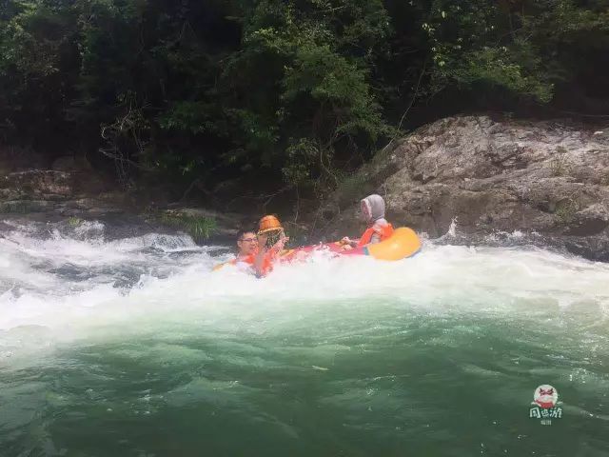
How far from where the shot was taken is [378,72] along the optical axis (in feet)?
36.9

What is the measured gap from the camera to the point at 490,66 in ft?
31.9

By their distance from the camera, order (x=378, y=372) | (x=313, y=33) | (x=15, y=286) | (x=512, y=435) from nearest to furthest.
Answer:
1. (x=512, y=435)
2. (x=378, y=372)
3. (x=15, y=286)
4. (x=313, y=33)

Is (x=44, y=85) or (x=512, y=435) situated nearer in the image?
(x=512, y=435)

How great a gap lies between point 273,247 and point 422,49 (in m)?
6.30

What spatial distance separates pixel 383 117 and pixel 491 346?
8096 mm

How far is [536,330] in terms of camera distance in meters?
4.03

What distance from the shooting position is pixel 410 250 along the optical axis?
6.86 metres

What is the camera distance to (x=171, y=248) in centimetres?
995

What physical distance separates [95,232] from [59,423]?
7.96 metres

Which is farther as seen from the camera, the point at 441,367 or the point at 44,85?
the point at 44,85

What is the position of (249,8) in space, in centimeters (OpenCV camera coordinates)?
(-110, -442, 1091)

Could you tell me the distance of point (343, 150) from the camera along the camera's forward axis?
37.3 feet

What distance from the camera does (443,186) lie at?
8617mm

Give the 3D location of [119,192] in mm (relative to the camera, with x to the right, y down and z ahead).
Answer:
(-4915, -948, 14422)

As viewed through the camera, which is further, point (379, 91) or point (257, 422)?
point (379, 91)

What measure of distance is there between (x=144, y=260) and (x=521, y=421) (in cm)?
705

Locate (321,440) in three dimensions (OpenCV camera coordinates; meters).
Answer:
(0.08, 1.00, 2.58)

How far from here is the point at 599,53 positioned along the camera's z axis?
32.6ft

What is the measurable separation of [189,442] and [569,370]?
7.33 ft

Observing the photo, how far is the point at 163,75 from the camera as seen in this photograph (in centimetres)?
1338

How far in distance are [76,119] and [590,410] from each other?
15.1 m

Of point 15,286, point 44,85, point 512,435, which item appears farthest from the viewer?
point 44,85
